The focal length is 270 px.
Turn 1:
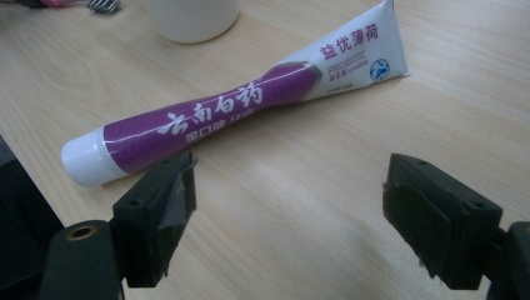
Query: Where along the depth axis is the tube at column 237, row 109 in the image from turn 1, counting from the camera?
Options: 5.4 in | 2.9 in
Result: 5.4 in
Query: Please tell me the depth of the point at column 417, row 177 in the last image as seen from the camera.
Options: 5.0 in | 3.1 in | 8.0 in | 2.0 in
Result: 3.1 in
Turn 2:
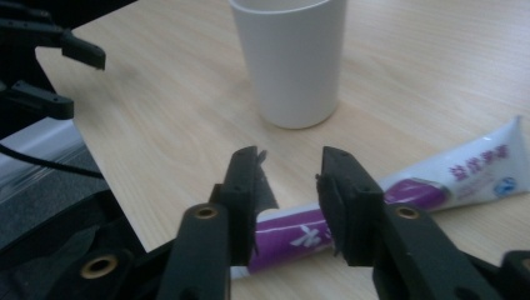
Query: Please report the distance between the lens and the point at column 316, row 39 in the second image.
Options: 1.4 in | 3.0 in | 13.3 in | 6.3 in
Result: 6.3 in
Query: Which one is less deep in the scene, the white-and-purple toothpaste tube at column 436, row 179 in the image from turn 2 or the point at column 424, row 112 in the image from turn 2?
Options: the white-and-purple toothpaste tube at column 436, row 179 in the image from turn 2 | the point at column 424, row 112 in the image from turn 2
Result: the white-and-purple toothpaste tube at column 436, row 179 in the image from turn 2
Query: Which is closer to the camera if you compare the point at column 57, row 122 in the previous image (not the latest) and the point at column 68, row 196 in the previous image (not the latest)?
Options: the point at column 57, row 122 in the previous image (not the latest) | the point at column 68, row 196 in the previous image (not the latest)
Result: the point at column 68, row 196 in the previous image (not the latest)
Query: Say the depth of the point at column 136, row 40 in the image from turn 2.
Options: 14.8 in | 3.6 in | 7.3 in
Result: 14.8 in
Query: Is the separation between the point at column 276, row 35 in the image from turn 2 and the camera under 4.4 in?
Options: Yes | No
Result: No
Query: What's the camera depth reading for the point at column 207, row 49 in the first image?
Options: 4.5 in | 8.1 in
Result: 8.1 in
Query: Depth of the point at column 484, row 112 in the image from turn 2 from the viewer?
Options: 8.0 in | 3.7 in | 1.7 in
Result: 8.0 in
